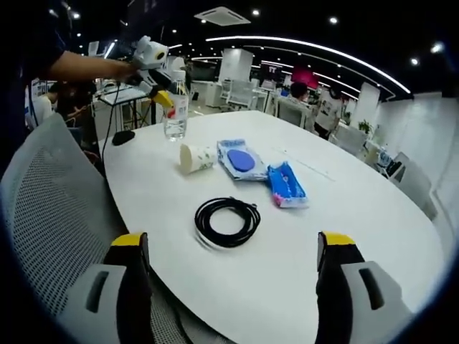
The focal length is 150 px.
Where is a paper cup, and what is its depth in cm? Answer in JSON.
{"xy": [195, 158], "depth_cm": 35.3}
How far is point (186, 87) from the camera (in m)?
0.313
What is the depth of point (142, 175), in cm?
33.7
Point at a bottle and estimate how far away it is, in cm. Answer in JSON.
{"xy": [176, 115], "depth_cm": 31.0}
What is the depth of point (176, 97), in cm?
29.3
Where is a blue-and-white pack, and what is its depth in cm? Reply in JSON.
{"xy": [242, 158], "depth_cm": 46.6}
